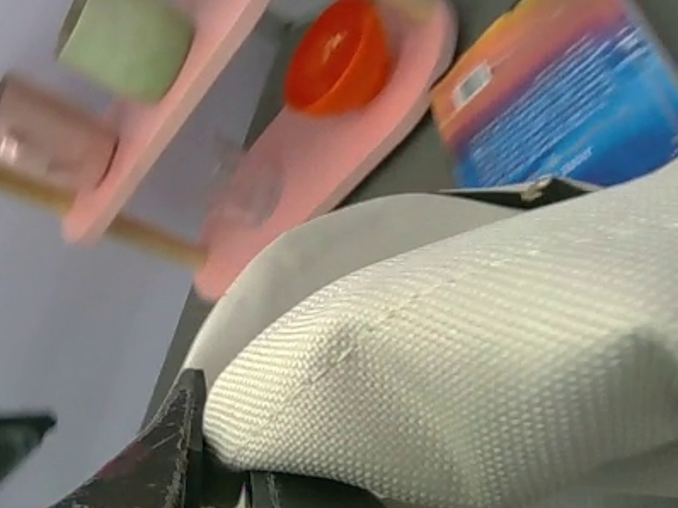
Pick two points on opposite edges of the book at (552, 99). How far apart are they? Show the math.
True size ≈ 14.3 cm
Endpoints: (456, 162), (653, 34)
Size in pixels = √((653 − 456)² + (162 − 34)²) = 235 px
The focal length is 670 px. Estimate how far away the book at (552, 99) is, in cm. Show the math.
Depth = focal length × true size ÷ size in pixels = 670 × 14.3 ÷ 235 = 40.8 cm
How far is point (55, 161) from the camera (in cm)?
59.3
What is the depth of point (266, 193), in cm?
67.7
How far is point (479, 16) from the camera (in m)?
0.561
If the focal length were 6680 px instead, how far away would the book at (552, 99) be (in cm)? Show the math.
Depth = focal length × true size ÷ size in pixels = 6680 × 14.3 ÷ 235 = 406.5 cm
